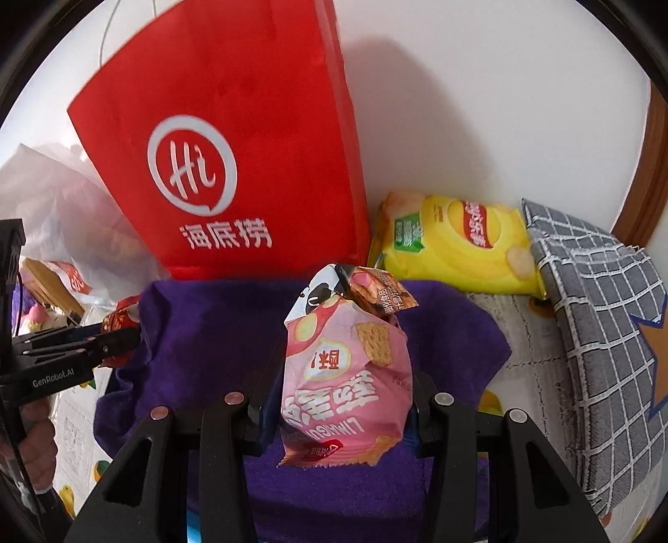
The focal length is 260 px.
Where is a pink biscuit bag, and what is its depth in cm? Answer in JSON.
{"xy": [346, 381], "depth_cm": 7.2}
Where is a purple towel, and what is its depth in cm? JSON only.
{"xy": [209, 334], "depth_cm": 23.9}
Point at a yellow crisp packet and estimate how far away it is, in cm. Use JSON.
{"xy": [469, 246], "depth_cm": 21.6}
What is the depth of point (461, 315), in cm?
18.4
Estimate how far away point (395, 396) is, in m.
0.072
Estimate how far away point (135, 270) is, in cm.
24.7
